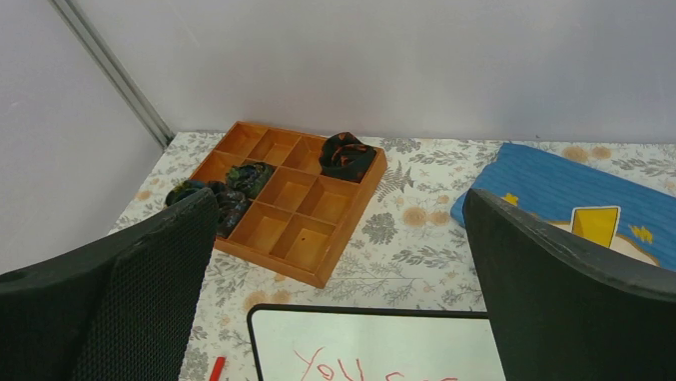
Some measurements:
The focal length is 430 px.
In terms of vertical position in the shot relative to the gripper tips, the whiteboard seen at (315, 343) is further down.
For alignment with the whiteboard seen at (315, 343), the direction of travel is left.
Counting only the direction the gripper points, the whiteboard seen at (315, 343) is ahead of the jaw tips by 5 cm.
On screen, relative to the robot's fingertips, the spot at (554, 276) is lower.
